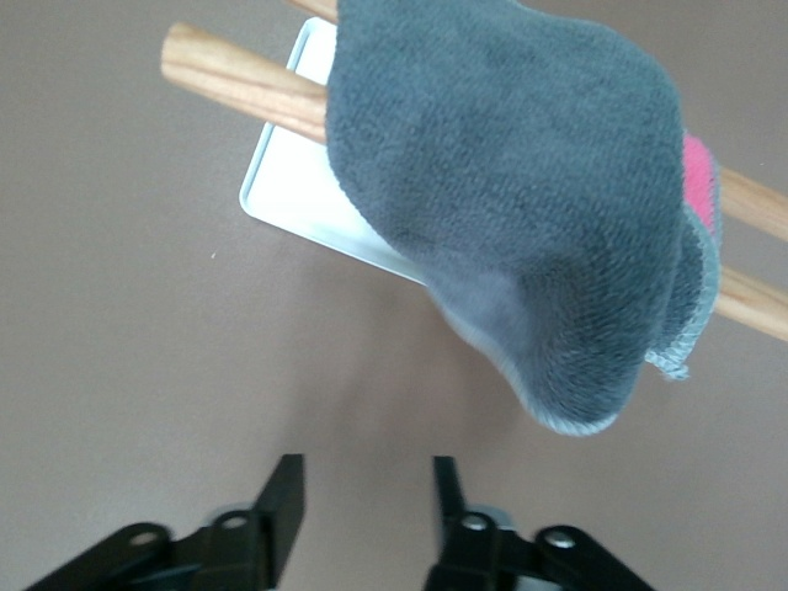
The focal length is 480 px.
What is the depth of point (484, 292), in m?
0.11
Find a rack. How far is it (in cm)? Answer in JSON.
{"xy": [246, 84], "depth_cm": 11.5}
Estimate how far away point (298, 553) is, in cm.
27.1
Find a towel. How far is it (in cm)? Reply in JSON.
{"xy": [517, 209], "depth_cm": 9.0}
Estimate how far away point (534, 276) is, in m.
0.10
